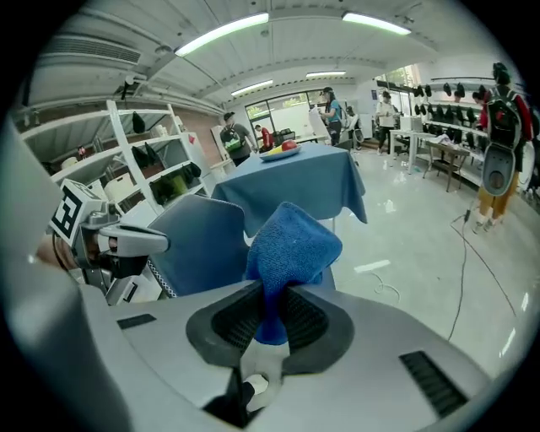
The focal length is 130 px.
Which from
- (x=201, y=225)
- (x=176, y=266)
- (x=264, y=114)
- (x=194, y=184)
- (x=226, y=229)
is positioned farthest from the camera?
(x=264, y=114)

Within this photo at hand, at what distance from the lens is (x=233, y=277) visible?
1.613 feet

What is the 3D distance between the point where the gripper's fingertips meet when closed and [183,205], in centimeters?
44.0

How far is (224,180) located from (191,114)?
12.603 ft

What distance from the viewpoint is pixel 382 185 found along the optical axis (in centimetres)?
152.3

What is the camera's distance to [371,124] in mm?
3184

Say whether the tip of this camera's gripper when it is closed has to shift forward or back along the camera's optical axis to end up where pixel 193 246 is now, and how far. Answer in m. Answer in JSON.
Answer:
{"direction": "forward", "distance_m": 0.270}

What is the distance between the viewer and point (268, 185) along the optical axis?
0.54 meters

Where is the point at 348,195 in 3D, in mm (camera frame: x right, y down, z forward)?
(359, -106, 544)

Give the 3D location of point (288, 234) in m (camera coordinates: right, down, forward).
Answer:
(0.015, 0.016, 0.117)

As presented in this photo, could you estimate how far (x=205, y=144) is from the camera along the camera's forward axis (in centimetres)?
307.6

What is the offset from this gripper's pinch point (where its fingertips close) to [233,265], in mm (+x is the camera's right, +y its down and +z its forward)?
(-161, 151, 409)

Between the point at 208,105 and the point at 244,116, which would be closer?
the point at 208,105

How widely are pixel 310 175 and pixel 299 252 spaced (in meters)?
0.46

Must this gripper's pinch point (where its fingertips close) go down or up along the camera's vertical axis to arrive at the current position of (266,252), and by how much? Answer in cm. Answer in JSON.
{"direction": "up", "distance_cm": 2.3}

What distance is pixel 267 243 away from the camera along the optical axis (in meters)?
0.11

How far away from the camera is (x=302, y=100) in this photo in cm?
360.6

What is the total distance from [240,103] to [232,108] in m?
0.34

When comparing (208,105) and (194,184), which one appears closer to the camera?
(194,184)

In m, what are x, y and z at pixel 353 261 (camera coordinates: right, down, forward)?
(0.607, 0.334, 0.841)

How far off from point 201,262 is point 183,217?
0.17 metres

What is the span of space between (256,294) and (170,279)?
310 millimetres

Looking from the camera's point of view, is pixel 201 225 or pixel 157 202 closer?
pixel 201 225

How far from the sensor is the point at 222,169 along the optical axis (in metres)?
2.91

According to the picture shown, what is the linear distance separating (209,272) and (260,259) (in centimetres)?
38.2

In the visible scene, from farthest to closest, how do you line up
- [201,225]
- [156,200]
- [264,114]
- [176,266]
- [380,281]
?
[264,114] > [156,200] > [380,281] > [201,225] > [176,266]

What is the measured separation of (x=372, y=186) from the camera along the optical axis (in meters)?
1.58
